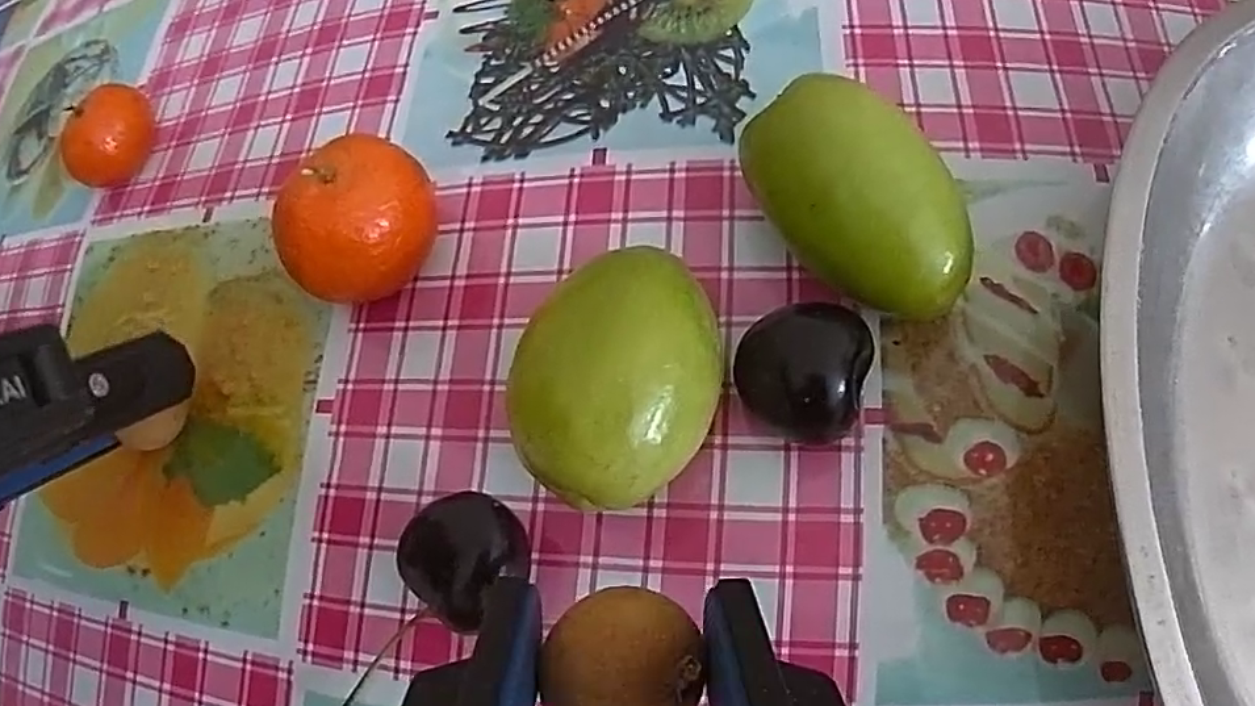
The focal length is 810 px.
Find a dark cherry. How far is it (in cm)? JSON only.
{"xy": [806, 359], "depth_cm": 14.5}
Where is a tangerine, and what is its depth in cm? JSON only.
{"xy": [352, 217], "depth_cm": 16.8}
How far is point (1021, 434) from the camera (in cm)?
15.0
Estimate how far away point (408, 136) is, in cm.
21.1
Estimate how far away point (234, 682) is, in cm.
17.1
